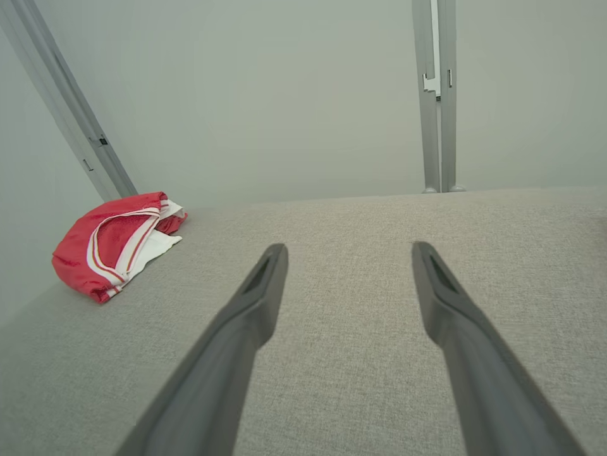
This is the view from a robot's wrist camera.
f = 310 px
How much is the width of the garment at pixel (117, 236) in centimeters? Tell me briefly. About 19.3 centimetres, judging by the image.
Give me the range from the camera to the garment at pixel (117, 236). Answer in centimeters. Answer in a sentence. I'd estimate 47.8 centimetres.
